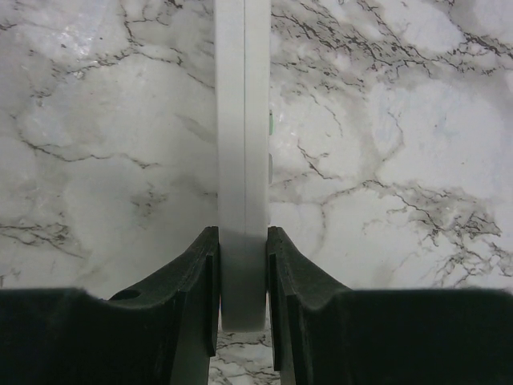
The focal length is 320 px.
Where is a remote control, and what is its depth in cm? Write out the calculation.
Position in the image: (242, 120)
Opposite edges: (218, 166), (268, 166)
Apparent span = 268 − 218 = 50 px
Actual span ≈ 1.8 cm
Depth = focal length × actual span ÷ apparent span = 320 × 1.8 ÷ 50 = 11.5 cm
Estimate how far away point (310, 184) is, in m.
0.176
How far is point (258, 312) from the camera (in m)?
0.127
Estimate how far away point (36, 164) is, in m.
0.132
